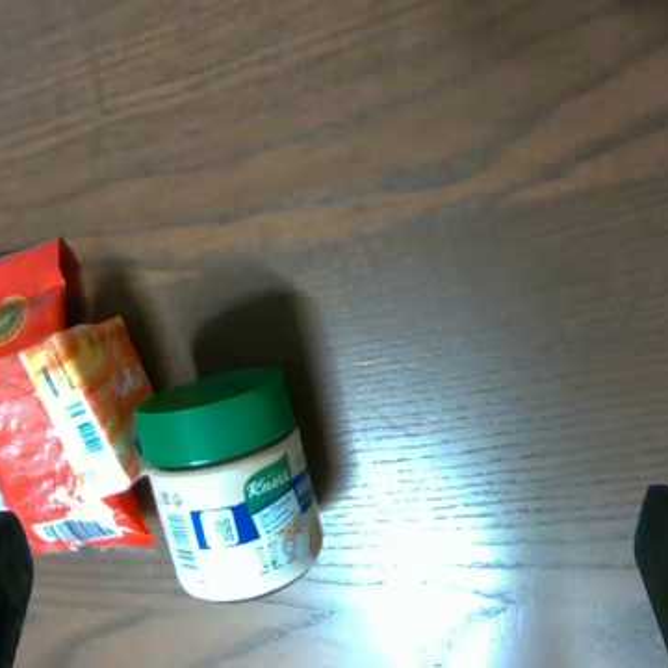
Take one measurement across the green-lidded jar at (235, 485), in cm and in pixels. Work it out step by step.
Actual size ≈ 6.2 cm
Opposite edges: (157, 508), (305, 465)
Size in pixels = √((305 − 157)² + (508 − 465)²) = 154 px
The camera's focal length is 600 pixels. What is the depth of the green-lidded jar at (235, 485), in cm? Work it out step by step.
Depth = focal length × actual size ÷ size in pixels = 600 × 6.2 ÷ 154 = 24.2 cm
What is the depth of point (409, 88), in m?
0.24
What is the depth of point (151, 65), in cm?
27.3
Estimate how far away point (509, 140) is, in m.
0.24
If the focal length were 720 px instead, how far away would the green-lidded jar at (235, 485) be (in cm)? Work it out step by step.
Depth = focal length × actual size ÷ size in pixels = 720 × 6.2 ÷ 154 = 29.0 cm
